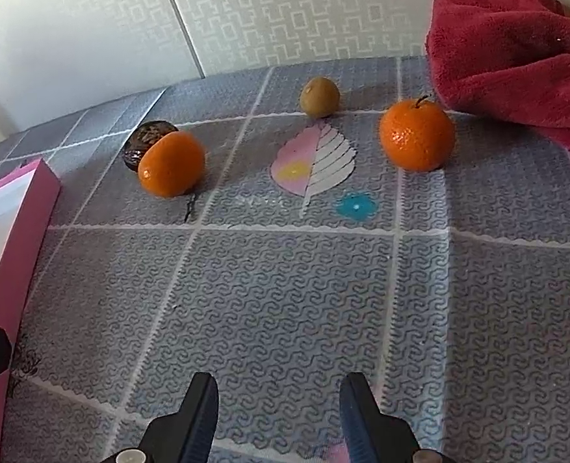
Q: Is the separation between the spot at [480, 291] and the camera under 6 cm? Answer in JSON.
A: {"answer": false}
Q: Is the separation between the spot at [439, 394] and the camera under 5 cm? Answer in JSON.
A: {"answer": false}
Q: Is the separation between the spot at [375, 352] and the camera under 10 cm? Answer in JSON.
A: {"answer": false}
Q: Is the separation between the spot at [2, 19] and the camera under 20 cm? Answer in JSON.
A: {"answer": false}
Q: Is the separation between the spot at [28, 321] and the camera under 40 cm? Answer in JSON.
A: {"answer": true}
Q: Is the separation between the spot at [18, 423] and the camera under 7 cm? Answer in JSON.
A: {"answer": false}
